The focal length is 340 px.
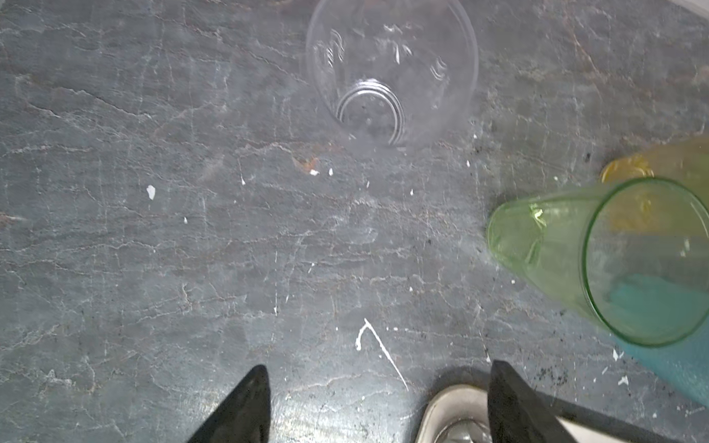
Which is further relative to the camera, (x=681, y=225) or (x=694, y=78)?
(x=694, y=78)

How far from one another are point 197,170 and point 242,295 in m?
0.103

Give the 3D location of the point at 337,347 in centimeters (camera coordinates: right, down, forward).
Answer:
(-1.3, 9.9, 30.4)

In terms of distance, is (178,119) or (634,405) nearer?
(178,119)

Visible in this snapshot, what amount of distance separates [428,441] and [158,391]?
0.740 feet

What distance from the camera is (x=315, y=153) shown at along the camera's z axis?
0.968 ft

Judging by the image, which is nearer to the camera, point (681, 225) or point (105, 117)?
point (681, 225)

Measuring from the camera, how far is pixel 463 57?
297mm

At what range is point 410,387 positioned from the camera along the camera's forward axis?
1.013 ft

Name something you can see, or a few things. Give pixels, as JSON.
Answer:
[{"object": "clear glass", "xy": [392, 54]}]

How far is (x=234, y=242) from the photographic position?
0.969 ft

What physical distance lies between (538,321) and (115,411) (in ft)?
1.184

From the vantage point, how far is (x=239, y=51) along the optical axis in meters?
0.288

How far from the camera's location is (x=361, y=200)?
0.299 metres

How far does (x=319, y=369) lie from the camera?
0.304m

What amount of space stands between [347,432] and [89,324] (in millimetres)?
222

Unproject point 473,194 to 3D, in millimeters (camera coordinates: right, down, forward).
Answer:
(109, -24, 304)

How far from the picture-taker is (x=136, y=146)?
0.945ft
